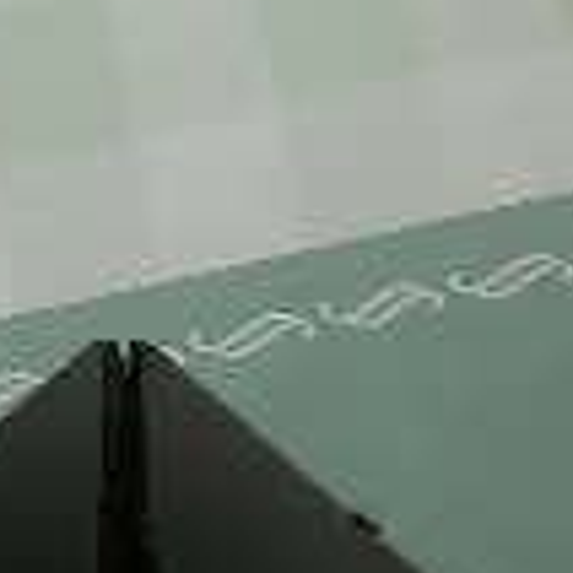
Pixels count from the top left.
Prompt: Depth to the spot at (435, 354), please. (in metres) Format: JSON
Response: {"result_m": 0.349}

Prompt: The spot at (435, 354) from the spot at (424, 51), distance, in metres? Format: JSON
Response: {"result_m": 0.079}

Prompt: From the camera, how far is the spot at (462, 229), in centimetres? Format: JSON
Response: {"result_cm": 34.7}

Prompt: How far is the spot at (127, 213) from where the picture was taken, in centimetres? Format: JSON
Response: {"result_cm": 33.6}

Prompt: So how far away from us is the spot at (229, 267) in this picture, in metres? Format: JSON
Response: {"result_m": 0.341}

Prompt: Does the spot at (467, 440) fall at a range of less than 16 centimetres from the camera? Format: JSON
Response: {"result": false}

